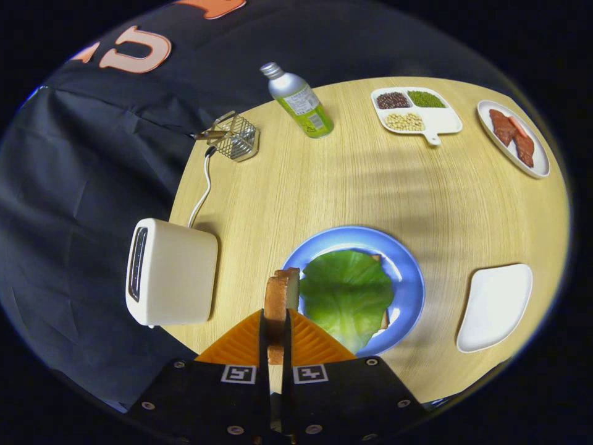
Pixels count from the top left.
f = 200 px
is point (x=227, y=164) behind the blue plate at pixel (x=411, y=272) depth-wise
a: No
b: Yes
b

How far from the camera would you say the wooden tabletop at pixel (x=357, y=178) is?
a: 31 centimeters
b: 309 centimeters
c: 66 centimeters
d: 143 centimeters
a

How far does point (x=230, y=143) sit from the blue plate at pixel (x=411, y=272)?
a: 42 centimeters
b: 20 centimeters
a

Is the divided white dish at pixel (x=416, y=110) nearer to the point the photo was taken from than point (x=197, y=199)?
a: No
b: Yes
b

